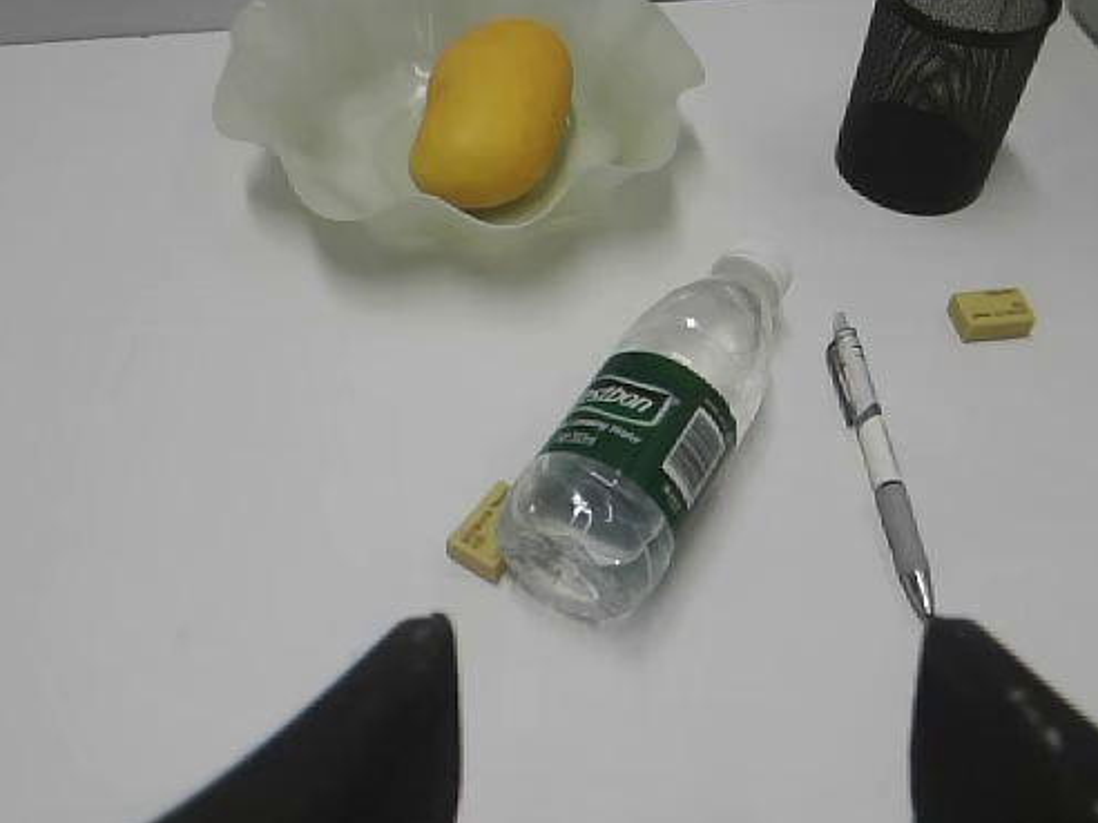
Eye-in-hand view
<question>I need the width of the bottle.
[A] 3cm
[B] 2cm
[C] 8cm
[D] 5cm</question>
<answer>[D]</answer>
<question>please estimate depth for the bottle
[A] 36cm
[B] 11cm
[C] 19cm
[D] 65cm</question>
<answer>[A]</answer>
